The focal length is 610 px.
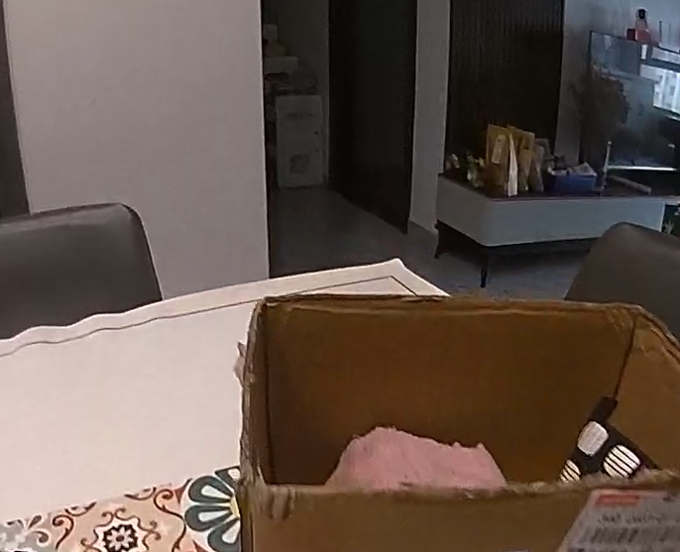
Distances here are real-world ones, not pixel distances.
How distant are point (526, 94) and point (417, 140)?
0.576 m

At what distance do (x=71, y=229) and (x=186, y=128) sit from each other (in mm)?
817

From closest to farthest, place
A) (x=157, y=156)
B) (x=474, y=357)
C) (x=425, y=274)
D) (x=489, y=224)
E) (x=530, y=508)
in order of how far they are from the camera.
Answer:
(x=530, y=508) < (x=474, y=357) < (x=157, y=156) < (x=489, y=224) < (x=425, y=274)

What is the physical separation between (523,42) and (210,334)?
2.518 meters

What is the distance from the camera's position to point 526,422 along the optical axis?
364 mm

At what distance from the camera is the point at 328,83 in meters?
3.588

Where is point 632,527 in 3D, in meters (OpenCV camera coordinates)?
(0.124, 0.096, 0.215)

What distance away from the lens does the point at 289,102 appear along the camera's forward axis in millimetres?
3571

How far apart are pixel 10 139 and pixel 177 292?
58.5 cm

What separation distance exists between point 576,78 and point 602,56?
0.188 metres

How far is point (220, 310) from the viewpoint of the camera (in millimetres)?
643

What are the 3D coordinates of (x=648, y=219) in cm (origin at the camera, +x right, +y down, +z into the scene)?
(155.0, -34.4, 279.6)

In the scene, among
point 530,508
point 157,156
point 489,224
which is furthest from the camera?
point 489,224

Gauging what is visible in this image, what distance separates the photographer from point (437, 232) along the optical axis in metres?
2.812

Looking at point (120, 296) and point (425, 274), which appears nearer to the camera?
point (120, 296)

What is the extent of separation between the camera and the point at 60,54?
1197 mm

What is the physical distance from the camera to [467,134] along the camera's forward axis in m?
2.667

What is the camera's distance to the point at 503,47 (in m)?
2.569

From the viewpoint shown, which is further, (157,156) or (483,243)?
(483,243)

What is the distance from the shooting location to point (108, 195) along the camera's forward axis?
4.484ft

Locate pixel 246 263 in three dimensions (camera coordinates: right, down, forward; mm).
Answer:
(-244, -36, 1595)

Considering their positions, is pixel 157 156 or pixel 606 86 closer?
pixel 157 156

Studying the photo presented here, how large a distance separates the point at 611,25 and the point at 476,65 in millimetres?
928
